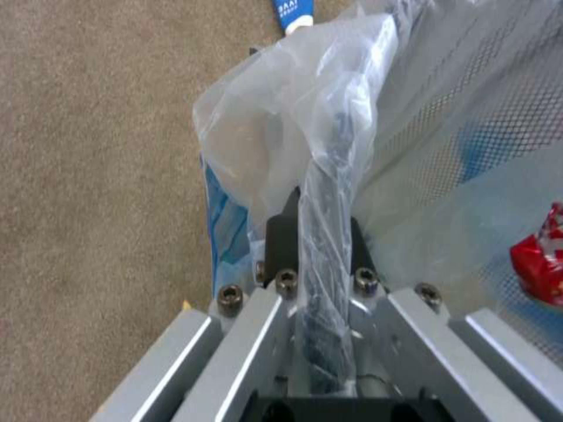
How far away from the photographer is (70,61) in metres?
0.325

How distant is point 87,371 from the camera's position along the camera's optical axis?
0.285 meters

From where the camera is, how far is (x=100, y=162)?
321 millimetres

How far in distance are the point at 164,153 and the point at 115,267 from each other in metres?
0.116

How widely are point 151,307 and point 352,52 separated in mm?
291

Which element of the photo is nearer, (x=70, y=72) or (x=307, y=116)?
(x=307, y=116)

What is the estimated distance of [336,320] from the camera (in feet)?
0.320

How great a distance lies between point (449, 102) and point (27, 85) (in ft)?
1.323

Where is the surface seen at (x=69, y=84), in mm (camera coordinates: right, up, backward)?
(-240, 110, -321)

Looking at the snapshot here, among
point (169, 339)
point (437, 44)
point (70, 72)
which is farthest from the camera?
point (70, 72)

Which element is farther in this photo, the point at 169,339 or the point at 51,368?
the point at 51,368

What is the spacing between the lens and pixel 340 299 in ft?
0.329

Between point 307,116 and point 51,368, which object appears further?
point 51,368

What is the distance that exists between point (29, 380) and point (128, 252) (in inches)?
4.69

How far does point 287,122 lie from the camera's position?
0.472 feet

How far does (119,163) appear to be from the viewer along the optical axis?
330 millimetres

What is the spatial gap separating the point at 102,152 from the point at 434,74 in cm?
33.3

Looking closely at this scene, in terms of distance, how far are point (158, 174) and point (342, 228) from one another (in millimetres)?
297

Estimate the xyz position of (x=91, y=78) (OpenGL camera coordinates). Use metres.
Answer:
(-0.222, 0.118, -0.332)

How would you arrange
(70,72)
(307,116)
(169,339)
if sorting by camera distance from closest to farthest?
(169,339) → (307,116) → (70,72)

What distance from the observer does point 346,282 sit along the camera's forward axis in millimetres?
103

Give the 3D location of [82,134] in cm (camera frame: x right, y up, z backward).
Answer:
(-22.2, 6.6, -31.8)

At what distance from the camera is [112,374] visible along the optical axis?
0.294 m
